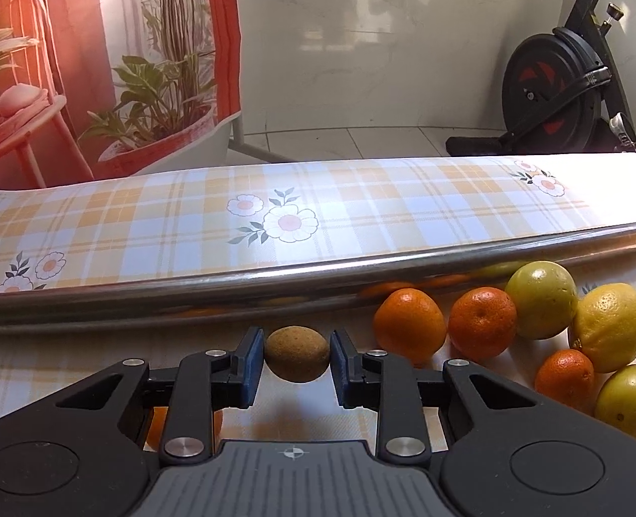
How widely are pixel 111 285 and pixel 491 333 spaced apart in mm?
206

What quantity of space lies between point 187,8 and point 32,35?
36.9 centimetres

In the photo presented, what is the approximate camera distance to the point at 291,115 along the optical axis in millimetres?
1255

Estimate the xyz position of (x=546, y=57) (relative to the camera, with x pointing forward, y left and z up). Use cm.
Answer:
(93.4, -76.3, 64.6)

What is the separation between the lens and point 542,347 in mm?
201

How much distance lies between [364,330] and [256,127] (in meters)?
1.186

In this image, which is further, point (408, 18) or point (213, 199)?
point (408, 18)

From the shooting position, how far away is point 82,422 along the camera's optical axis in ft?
0.196

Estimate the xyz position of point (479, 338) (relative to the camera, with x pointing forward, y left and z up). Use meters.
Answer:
(0.183, -0.086, -0.042)

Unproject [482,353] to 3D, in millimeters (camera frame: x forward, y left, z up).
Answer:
(186, -90, -52)

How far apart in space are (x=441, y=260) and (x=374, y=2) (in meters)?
1.155

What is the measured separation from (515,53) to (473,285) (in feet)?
4.250

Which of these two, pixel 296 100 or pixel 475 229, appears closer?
pixel 475 229

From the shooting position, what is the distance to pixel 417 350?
182 mm

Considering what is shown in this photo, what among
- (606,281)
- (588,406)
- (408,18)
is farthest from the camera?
(408,18)

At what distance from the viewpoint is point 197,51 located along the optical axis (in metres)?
0.762

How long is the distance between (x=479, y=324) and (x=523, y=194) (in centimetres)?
19.8

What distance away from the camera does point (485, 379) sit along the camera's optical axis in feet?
0.285

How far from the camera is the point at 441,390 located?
3.75 inches

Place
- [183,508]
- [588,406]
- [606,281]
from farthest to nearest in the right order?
[606,281]
[588,406]
[183,508]

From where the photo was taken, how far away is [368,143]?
4.221 ft

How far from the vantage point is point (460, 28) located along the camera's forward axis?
43.52 inches
